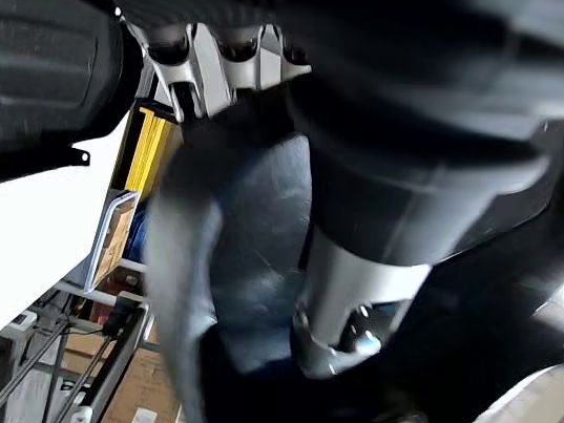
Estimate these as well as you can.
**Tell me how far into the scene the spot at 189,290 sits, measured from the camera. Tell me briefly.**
The camera is 9.0 centimeters from the spot at 189,290.

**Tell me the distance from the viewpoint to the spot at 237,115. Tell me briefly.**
The spot at 237,115 sits about 8.5 centimeters away.

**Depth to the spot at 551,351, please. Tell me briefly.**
Around 15.1 centimeters.

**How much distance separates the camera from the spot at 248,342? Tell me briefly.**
That's 13.0 centimeters.

